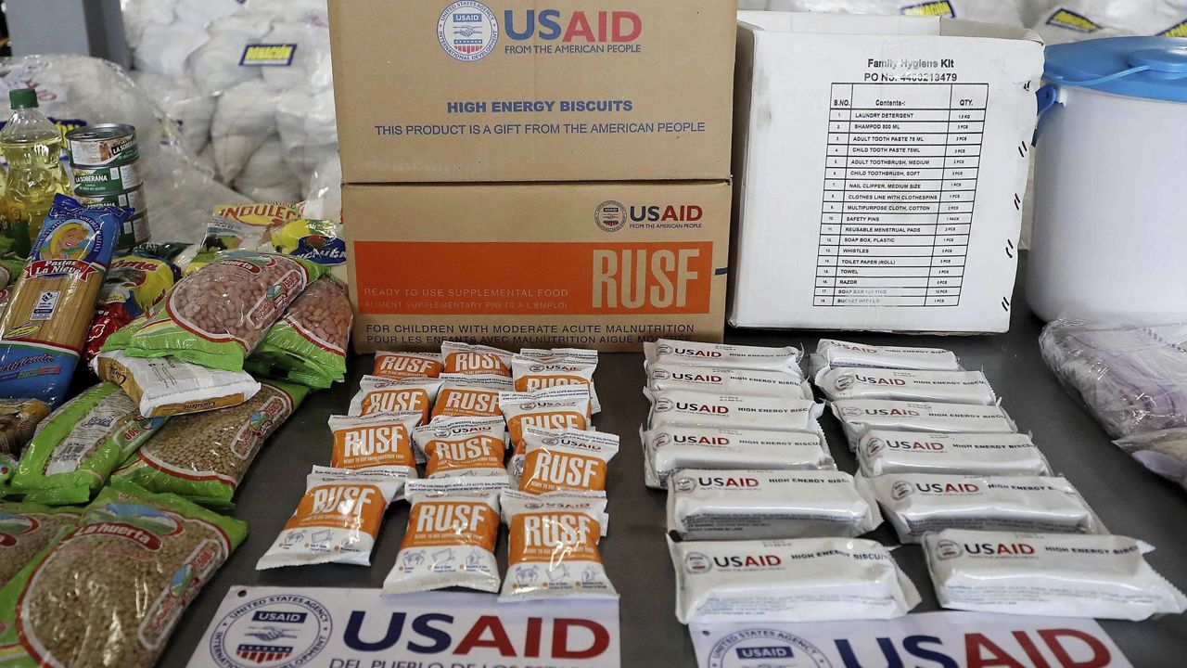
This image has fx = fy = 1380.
<question>Need depth of the white biscuit bar wrapper at (787,580) from the camera. No need to be exact.</question>
<answer>1.0 meters</answer>
<question>What's the camera depth reading for the orange rusf sachet at (336,517)? No need to be exact.</question>
<answer>1.1 meters</answer>
<question>Along the viewing direction, how far away is the white cardboard box at (878,172)? No need to be exact.</question>
<answer>1.3 meters</answer>
<question>Looking at this photo, what's the depth of the green plastic bag at (221,311)? No need to be exact.</question>
<answer>1.3 meters</answer>
<question>Calculate the distance from the white biscuit bar wrapper at (787,580) to the orange rusf sachet at (336,517). No need to be exact.</question>
<answer>0.4 meters</answer>
<question>Give me the depth of the cardboard box at (535,263). No need to be exact.</question>
<answer>1.4 meters</answer>
<question>Need depth of the surface at (504,123) from the camera. No need to be exact.</question>
<answer>1.3 meters</answer>
